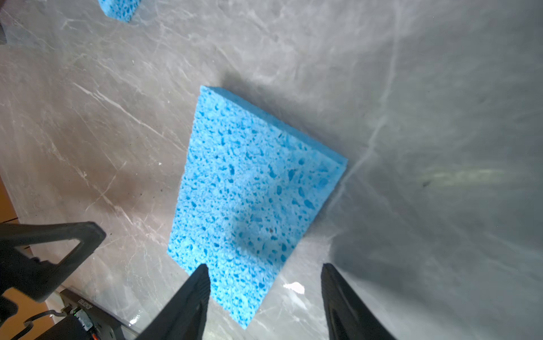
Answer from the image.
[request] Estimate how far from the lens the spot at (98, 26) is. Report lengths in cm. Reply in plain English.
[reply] The depth at the spot at (98, 26) is 14.4 cm.
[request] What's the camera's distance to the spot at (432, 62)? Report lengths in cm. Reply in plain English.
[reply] From where the picture was taken, the spot at (432, 62) is about 6.7 cm away.
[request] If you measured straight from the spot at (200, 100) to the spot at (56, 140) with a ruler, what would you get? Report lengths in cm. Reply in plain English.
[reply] The spot at (200, 100) and the spot at (56, 140) sit about 25.4 cm from each other.
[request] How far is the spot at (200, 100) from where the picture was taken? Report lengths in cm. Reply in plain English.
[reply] The spot at (200, 100) sits 9.8 cm from the camera.
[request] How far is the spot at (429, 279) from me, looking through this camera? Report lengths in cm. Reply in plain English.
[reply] In camera coordinates, the spot at (429, 279) has a depth of 8.4 cm.
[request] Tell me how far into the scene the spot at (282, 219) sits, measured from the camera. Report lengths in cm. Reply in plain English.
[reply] The camera sees the spot at (282, 219) at a depth of 9.3 cm.
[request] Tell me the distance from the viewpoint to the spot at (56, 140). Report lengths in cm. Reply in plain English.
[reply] The spot at (56, 140) has a depth from the camera of 22.9 cm.
